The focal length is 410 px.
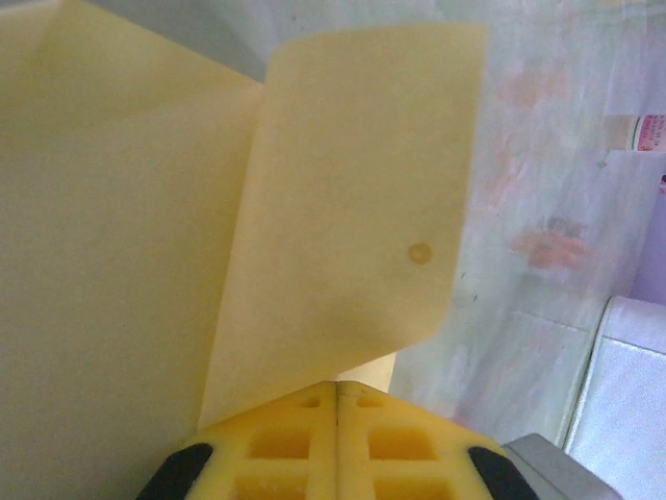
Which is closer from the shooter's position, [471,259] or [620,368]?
[471,259]

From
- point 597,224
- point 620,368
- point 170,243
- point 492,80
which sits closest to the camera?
point 170,243

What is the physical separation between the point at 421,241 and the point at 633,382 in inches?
14.60

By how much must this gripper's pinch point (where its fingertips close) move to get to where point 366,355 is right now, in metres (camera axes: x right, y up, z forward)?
(0.007, 0.004, 0.005)

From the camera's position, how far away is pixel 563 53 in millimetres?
164

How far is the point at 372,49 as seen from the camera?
3.09 inches

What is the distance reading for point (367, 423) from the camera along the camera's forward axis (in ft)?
0.23

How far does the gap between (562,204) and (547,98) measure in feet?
0.22

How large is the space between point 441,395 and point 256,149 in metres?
0.12

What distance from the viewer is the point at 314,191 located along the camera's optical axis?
0.08m

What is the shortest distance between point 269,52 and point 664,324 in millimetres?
438

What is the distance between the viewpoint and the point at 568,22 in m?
0.16

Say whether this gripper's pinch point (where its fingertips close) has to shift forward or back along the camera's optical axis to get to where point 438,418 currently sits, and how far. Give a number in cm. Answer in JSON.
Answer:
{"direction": "back", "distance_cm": 2.1}

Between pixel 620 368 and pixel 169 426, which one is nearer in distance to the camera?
pixel 169 426

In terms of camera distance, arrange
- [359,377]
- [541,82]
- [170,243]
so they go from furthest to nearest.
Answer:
1. [541,82]
2. [359,377]
3. [170,243]

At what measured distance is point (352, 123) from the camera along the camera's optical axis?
0.08m

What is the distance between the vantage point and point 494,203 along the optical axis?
0.14m

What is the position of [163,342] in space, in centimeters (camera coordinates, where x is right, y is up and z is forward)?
(-2.6, -1.4, 6.2)

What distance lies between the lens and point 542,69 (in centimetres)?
15.1

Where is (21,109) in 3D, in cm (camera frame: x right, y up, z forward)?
(-3.4, 1.5, 4.4)

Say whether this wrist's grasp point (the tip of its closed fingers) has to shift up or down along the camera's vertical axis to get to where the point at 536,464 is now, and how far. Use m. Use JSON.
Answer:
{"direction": "down", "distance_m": 0.039}

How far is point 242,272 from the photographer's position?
71 mm

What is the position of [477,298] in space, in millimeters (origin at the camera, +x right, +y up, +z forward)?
(53, -18, 150)

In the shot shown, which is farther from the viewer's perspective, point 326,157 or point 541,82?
point 541,82

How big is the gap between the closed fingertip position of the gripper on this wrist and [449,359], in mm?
62

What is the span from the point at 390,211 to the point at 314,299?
0.03 meters
